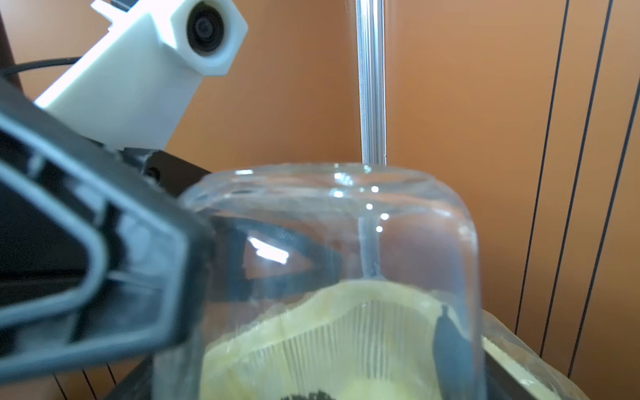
Would the point at [282, 53] be more than 230 millimeters from the camera in this shot? (yes/no)
yes
Would the point at [551, 74] be more than 700 millimeters from the camera in this shot? (yes/no)
no
Would the point at [617, 146] be more than 100 millimeters from the camera in this shot? (yes/no)
yes
Would the point at [497, 8] be more than 300 millimeters from the camera in this shot? (yes/no)
yes
Would the point at [128, 32] be more than 200 millimeters from the camera in this shot? (yes/no)
no
Would the point at [192, 46] be more than 200 millimeters from the camera in this shot? (yes/no)
no
